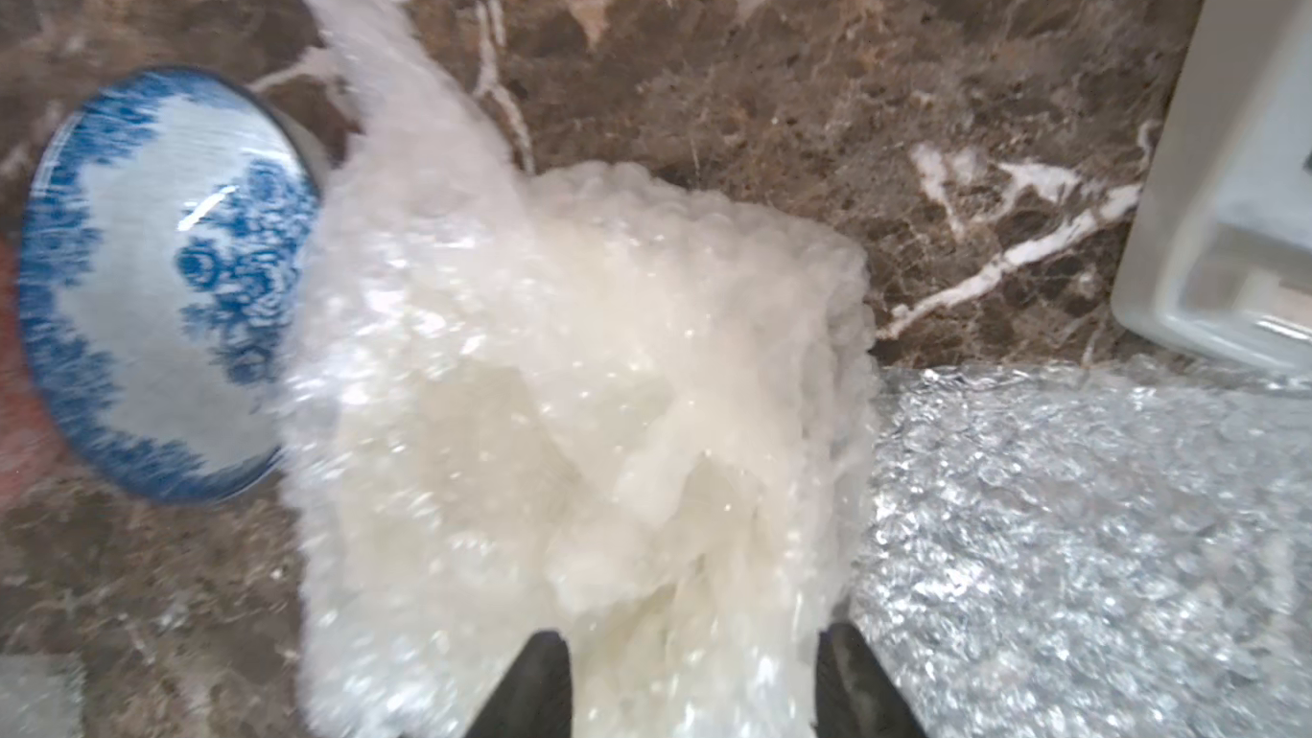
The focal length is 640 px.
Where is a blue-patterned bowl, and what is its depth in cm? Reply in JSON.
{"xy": [174, 197], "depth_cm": 21.6}
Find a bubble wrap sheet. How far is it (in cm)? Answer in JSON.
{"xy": [1235, 621], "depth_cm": 16.6}
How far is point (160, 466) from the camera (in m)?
0.191
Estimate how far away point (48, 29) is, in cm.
26.5
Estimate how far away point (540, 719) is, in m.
0.077
